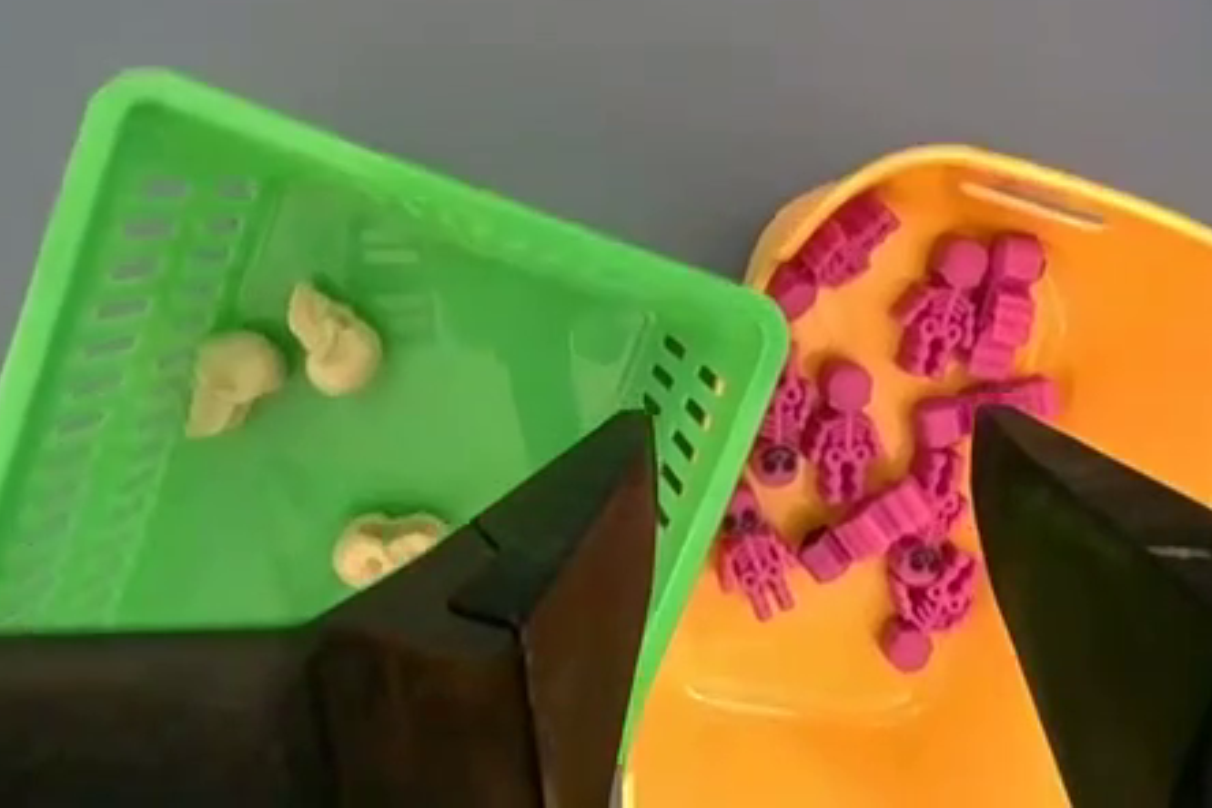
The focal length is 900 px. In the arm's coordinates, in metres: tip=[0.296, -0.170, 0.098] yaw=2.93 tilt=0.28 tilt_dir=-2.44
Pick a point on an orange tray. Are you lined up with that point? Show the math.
Orange tray: at (790, 724)
Where the gripper would land: (739, 385)
Error right in the picture ≈ 0.024 m
Error up in the picture ≈ -0.099 m
Picture right, in the arm's axes = (cos(yaw), sin(yaw)) = (cos(2.93), sin(2.93)) = (-0.978, 0.210)
Picture up, in the arm's axes = (-sin(yaw), cos(yaw)) = (-0.210, -0.978)
Move = error right × picture right + error up × picture up = 0.024 × (-0.978, 0.210) + (-0.099) × (-0.210, -0.978) = (-0.003, 0.102) m
New position = tip + move = (0.296, -0.170) + (-0.003, 0.102) = (0.293, -0.068) m
Length of the move = √((-0.003)² + 0.102²) = 0.102 m
Lined up (within 0.02 m)? 0.102 ≥ 0.02, so no
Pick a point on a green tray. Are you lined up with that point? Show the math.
Green tray: at (135, 525)
Where the gripper would land: (739, 385)
Error right in the picture ≈ -0.116 m
Error up in the picture ≈ -0.034 m
Picture right, in the arm's axes = (cos(yaw), sin(yaw)) = (cos(2.93), sin(2.93)) = (-0.978, 0.210)
Picture up, in the arm's axes = (-sin(yaw), cos(yaw)) = (-0.210, -0.978)
Move = error right × picture right + error up × picture up = -0.116 × (-0.978, 0.210) + (-0.034) × (-0.210, -0.978) = (0.121, 0.009) m
New position = tip + move = (0.296, -0.170) + (0.121, 0.009) = (0.417, -0.161) m
Length of the move = √(0.121² + 0.009²) = 0.121 m
Lined up (within 0.02 m)? 0.121 ≥ 0.02, so no
